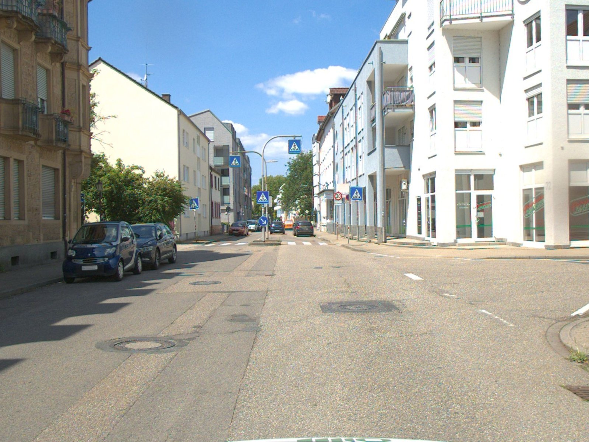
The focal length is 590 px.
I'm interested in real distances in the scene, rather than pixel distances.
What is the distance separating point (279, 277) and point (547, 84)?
47.5 ft

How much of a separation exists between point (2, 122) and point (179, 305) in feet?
34.7

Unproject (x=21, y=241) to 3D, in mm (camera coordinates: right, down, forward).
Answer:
(-8692, 614, 19195)

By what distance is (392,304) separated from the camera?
1034 cm

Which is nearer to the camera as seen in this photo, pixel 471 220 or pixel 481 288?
pixel 481 288

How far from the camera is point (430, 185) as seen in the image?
28888 millimetres

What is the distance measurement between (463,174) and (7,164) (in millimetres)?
19349

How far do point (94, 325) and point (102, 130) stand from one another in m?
38.9

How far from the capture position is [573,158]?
23.0 meters

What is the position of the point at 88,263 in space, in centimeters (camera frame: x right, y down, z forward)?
(-532, 105, 1554)

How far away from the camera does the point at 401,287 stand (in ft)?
41.5

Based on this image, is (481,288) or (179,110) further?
(179,110)

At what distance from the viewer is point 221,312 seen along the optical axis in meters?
9.98

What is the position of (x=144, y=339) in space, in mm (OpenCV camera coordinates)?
(-1953, 1471, 7804)

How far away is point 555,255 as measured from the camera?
20141 mm

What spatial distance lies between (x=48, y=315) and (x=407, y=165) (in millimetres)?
25166

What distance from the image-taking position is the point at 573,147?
22882mm

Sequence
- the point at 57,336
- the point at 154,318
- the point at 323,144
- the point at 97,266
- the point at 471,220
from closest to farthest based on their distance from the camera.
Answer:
1. the point at 57,336
2. the point at 154,318
3. the point at 97,266
4. the point at 471,220
5. the point at 323,144

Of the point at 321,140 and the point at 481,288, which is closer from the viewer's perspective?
the point at 481,288

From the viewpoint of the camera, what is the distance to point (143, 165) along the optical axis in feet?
149

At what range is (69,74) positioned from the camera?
76.2 feet

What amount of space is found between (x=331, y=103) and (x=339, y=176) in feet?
38.4

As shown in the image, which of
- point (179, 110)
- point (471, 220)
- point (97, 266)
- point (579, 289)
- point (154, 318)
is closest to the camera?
point (154, 318)
